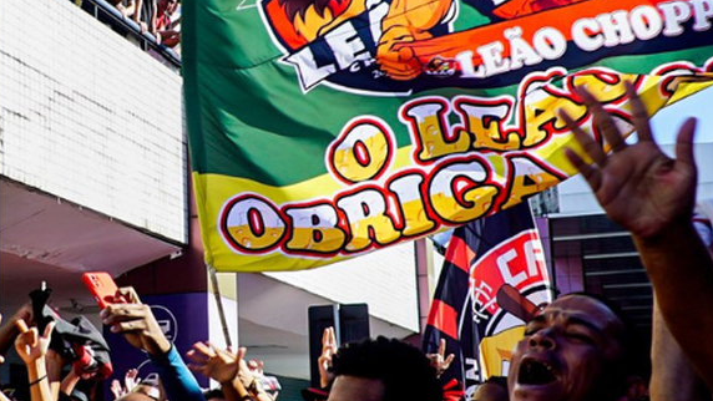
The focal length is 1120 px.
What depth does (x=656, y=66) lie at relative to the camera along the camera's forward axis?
5653mm

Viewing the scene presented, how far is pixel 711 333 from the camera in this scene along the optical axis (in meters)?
1.99

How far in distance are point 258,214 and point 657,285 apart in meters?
3.75

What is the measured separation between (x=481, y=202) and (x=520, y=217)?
3180 mm

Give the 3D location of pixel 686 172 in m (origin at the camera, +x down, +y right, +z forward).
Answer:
(-0.05, 0.59, 2.00)

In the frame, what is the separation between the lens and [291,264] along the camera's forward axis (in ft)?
18.0

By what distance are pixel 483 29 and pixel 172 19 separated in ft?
37.6

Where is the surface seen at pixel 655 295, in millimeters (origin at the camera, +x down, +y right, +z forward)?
(181, 567, 2100)

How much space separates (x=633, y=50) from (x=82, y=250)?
1126 cm

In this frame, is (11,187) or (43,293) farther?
(11,187)

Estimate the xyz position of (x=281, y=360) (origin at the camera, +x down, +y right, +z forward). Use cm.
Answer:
(396, -186, 2751)

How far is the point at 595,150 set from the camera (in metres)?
2.10

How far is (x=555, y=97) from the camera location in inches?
222

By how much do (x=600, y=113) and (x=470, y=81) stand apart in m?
3.70

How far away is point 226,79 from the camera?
19.8 ft

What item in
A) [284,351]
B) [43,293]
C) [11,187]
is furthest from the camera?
[284,351]

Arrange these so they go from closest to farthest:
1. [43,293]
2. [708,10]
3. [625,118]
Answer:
[625,118] < [43,293] < [708,10]

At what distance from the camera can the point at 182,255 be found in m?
16.6

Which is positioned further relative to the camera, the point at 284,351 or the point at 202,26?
the point at 284,351

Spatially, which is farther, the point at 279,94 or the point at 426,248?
the point at 426,248

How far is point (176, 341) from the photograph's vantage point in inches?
637

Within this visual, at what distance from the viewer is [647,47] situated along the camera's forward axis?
5658 mm

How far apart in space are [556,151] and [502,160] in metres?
0.27
